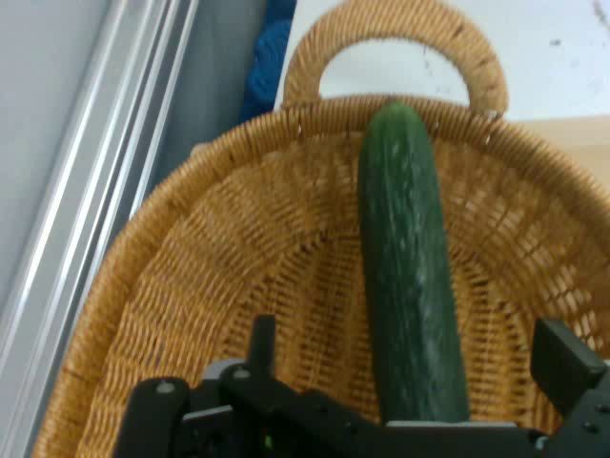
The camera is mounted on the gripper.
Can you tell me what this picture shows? A cucumber lies in a round woven basket with a looped handle, with black gripper parts in the foreground and a metallic edge off to the left.
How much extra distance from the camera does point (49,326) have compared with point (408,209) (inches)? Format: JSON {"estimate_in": 8.0}
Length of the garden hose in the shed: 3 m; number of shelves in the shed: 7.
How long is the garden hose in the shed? The garden hose in the shed is 3 m long.
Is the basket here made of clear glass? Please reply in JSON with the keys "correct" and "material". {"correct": false, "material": "woven wicker"}
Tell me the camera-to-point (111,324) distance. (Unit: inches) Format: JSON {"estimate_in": 11.3}
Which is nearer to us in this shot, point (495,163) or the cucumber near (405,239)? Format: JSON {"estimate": "cucumber near (405,239)"}
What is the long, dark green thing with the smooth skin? It is a cucumber.
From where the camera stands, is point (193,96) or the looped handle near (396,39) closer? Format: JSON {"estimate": "looped handle near (396,39)"}
